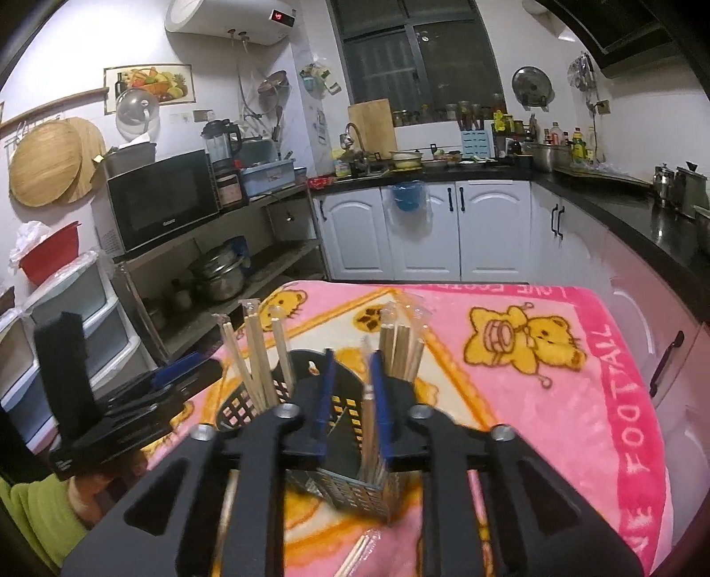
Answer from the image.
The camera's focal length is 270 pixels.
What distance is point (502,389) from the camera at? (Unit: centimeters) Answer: I'd estimate 31.5 cm.
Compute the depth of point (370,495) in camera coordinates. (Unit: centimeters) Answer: 16.8 cm.
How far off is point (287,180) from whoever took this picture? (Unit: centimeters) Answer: About 145.4 cm.
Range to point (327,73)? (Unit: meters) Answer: Estimated at 1.603 m.
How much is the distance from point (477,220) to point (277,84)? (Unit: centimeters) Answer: It comes to 155.9 cm.
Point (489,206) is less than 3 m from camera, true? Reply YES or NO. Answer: YES
